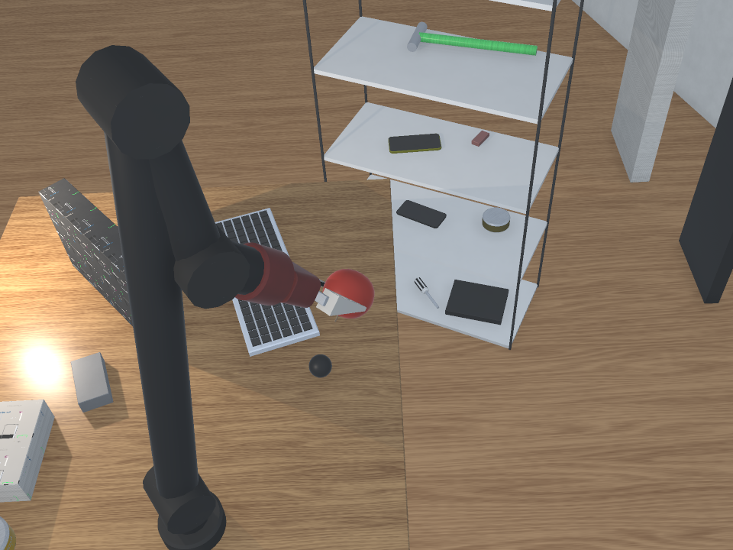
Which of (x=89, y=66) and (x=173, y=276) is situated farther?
(x=173, y=276)

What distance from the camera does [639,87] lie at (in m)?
2.85

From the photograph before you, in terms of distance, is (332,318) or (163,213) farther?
(332,318)

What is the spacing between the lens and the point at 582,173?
305.9cm

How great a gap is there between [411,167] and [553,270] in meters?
0.78

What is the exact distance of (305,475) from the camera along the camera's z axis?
1.23 meters

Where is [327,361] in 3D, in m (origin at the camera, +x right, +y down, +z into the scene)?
(-0.065, 0.147, 1.339)

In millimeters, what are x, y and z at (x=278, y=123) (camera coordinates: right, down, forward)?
(-379, -651, 3386)

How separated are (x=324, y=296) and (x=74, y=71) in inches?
128.37

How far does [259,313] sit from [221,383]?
153 millimetres

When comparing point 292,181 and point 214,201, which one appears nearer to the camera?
point 214,201

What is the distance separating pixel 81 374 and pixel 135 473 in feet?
0.71

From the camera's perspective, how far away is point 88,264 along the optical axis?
4.780ft

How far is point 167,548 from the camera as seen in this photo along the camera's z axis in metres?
1.16

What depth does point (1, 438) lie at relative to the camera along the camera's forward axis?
1.24 meters

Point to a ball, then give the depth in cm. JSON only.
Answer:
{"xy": [320, 366], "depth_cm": 133.1}

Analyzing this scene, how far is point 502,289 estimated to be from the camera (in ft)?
8.61

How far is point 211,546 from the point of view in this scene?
115.0cm
